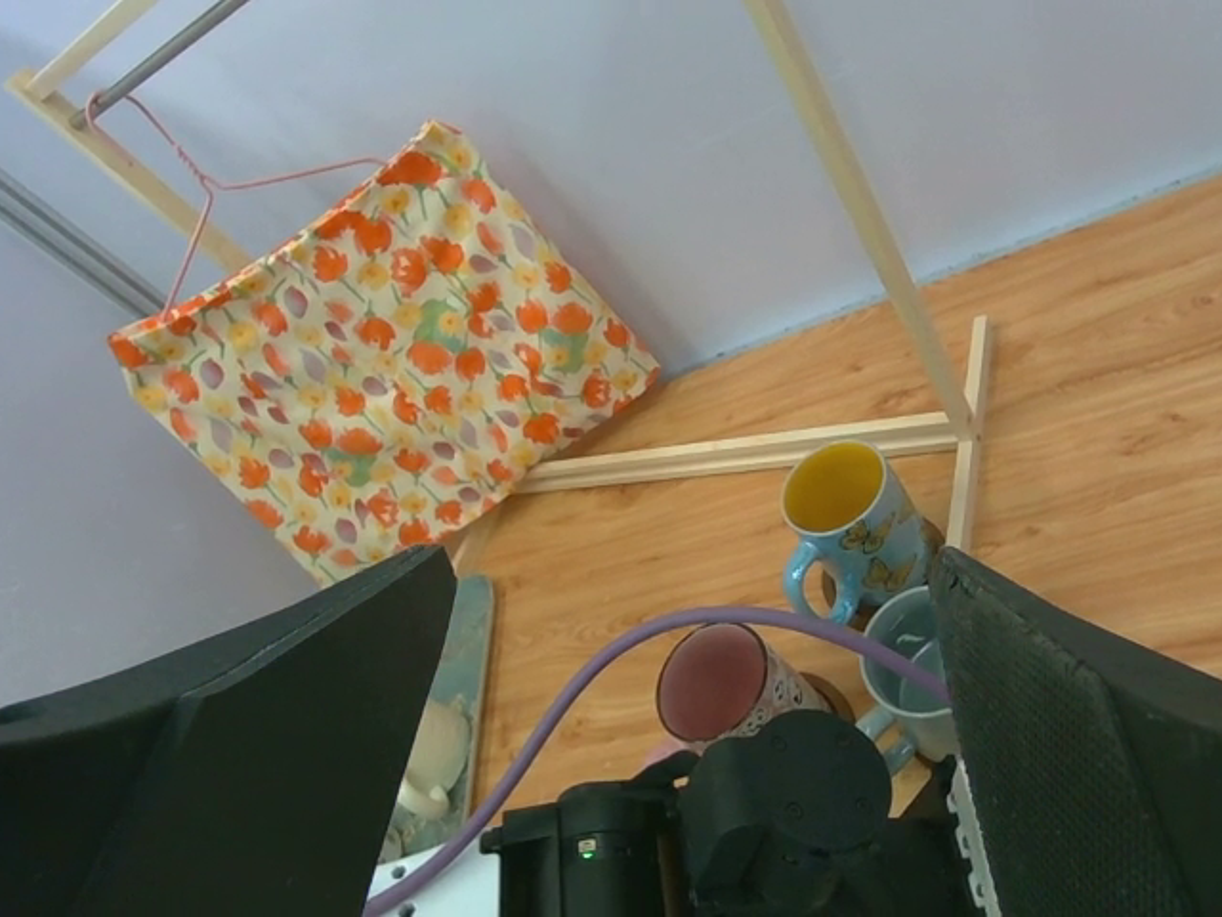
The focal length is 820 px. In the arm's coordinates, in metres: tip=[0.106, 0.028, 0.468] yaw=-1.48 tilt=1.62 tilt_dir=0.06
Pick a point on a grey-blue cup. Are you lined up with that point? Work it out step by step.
Grey-blue cup: pixel (904, 715)
Where the gripper would land if it went straight down: below the image
Offset right in the image ≈ -0.067 m
Offset up in the image ≈ 0.142 m
Image right, in the arm's axes = (cos(yaw), sin(yaw)) = (cos(-1.48), sin(-1.48)) = (0.091, -0.996)
Image up, in the arm's axes = (-sin(yaw), cos(yaw)) = (0.996, 0.091)
Move = offset right × image right + offset up × image up = -0.067 × (0.091, -0.996) + 0.142 × (0.996, 0.091) = (0.135, 0.080) m
Goal = tip + move = (0.106, 0.028) + (0.135, 0.080) = (0.241, 0.108) m
Distance to move = √(0.135² + 0.080²) = 0.157 m
Lined up (within 0.02 m)? 0.157 ≥ 0.02, so no
